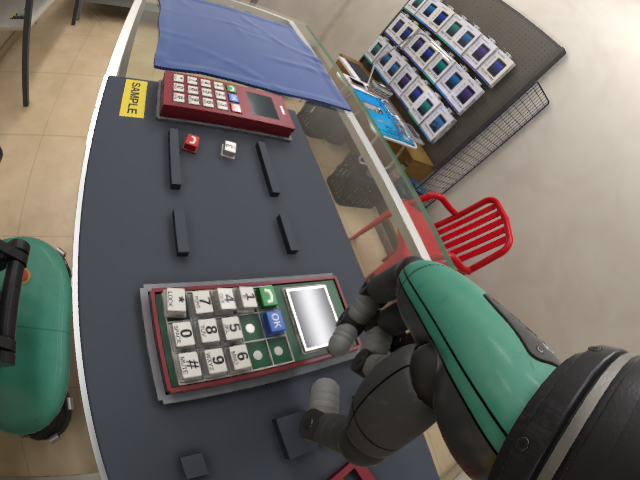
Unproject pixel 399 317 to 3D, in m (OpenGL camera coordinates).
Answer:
(0.042, -0.041, -0.161)

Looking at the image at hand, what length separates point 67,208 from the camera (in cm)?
95.9

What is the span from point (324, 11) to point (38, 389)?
3.673 m

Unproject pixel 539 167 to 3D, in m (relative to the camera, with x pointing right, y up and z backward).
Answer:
(1.254, 0.414, -1.468)

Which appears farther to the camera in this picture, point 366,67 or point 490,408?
point 366,67

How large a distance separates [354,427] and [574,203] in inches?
72.59

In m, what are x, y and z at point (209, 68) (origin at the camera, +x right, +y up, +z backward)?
(-0.142, 0.221, -0.348)

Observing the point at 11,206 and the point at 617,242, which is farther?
the point at 617,242

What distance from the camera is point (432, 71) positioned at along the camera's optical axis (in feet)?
6.219

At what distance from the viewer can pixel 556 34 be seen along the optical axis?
1.240m

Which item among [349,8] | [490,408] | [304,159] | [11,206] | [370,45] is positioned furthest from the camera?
[349,8]

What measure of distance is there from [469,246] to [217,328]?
4.465ft

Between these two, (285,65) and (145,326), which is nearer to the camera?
(145,326)

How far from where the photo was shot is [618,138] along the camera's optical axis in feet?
3.497

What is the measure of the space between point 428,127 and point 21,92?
8.220 feet

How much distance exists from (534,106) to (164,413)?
1960 millimetres

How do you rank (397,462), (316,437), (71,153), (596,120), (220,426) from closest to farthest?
(316,437), (220,426), (397,462), (71,153), (596,120)

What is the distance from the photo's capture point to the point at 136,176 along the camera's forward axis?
211mm

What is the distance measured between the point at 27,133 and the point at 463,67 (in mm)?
2510

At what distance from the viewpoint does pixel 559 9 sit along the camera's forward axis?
46.26 inches

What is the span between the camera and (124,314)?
0.524 ft

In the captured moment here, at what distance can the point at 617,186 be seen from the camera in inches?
43.34

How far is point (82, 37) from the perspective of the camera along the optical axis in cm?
141.7
